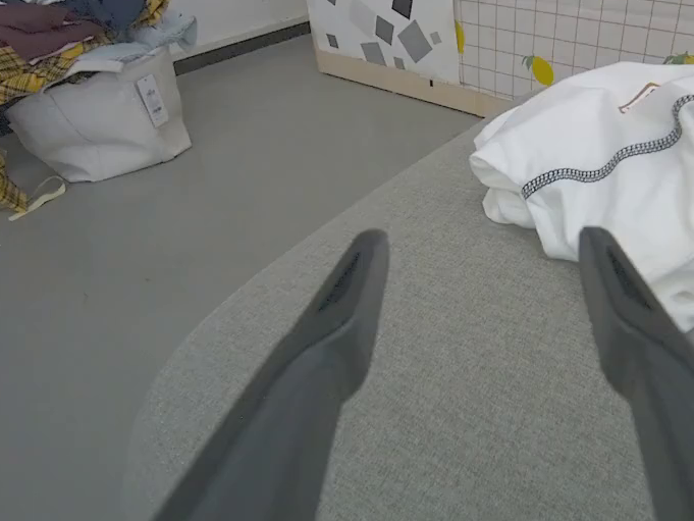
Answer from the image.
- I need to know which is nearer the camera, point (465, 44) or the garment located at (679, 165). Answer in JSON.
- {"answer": "garment located at (679, 165)"}
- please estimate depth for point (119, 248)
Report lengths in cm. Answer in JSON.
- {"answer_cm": 114.7}
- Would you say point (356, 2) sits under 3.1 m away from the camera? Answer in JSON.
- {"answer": true}
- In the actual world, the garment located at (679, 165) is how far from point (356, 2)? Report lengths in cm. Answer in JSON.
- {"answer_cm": 129.5}
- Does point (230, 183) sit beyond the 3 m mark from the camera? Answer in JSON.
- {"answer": false}
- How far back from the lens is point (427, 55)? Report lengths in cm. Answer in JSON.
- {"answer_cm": 126.2}
